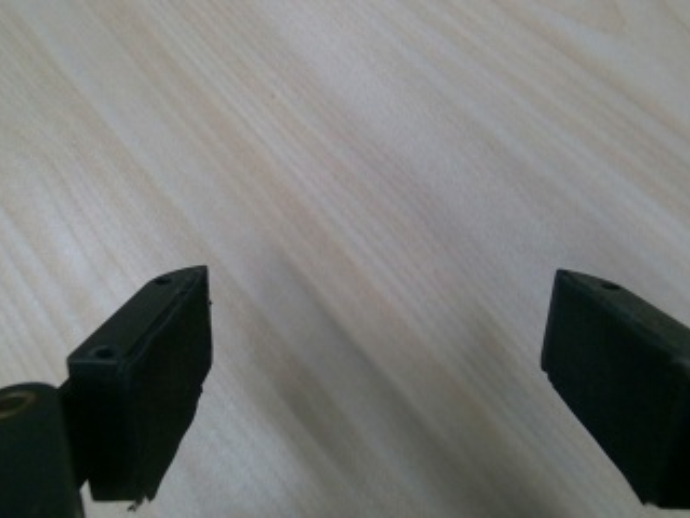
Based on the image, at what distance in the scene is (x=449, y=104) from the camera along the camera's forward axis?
0.135m

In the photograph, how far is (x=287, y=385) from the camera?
124mm

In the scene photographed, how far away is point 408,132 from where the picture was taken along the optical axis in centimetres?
13.5

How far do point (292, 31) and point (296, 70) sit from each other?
1.3 cm

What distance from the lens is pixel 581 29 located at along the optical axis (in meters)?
0.137

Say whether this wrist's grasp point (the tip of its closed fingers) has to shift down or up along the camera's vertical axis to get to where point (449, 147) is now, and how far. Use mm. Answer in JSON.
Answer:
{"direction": "up", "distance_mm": 38}

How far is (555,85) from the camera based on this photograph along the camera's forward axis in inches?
5.31

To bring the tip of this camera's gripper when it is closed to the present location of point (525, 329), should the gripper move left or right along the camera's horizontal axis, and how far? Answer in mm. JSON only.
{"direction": "right", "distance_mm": 42}

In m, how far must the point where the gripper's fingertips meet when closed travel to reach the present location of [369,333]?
0.019

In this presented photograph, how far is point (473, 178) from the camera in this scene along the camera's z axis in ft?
0.431

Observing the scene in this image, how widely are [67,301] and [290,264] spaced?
64 millimetres

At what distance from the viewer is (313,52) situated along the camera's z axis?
0.141m

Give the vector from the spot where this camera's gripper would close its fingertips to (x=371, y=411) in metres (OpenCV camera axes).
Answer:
(0.001, 0.033, 0.010)

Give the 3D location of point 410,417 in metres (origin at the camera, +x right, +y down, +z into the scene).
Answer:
(0.017, 0.041, 0.122)

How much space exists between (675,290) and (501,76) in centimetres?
7.4

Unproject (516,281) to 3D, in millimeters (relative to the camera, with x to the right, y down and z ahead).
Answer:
(46, 6, 126)

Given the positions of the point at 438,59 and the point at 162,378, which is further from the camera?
the point at 438,59

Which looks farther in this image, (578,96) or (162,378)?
(578,96)

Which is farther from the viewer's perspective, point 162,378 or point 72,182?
point 72,182

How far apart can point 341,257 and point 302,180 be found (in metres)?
0.025

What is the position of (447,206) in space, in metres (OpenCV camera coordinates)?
(0.028, -0.015, 0.130)

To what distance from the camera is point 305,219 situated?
132 millimetres

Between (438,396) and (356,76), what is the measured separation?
9.3 cm

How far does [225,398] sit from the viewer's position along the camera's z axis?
0.407ft

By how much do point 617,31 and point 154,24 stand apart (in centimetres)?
13.9
